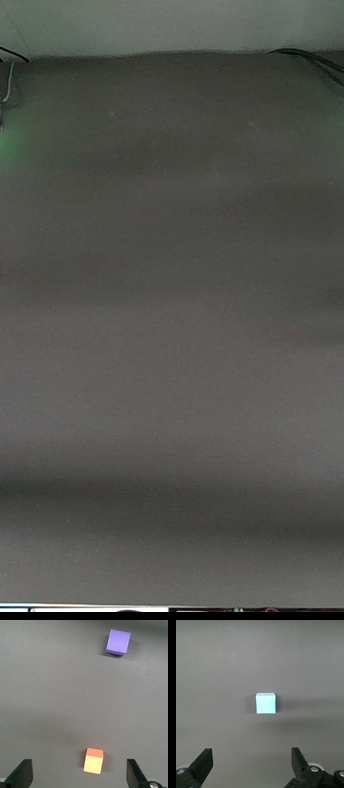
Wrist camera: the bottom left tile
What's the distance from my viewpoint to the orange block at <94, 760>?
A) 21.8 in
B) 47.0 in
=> A)
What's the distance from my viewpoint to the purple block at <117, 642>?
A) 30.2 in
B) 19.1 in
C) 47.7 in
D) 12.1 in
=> B)
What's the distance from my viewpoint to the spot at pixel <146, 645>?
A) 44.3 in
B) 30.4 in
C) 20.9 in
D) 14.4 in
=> C)
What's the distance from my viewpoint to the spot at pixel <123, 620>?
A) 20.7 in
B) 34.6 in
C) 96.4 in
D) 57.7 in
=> A)
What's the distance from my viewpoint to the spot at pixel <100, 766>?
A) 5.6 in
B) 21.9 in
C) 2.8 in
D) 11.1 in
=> B)
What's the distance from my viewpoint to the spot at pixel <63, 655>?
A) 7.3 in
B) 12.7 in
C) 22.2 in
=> C)
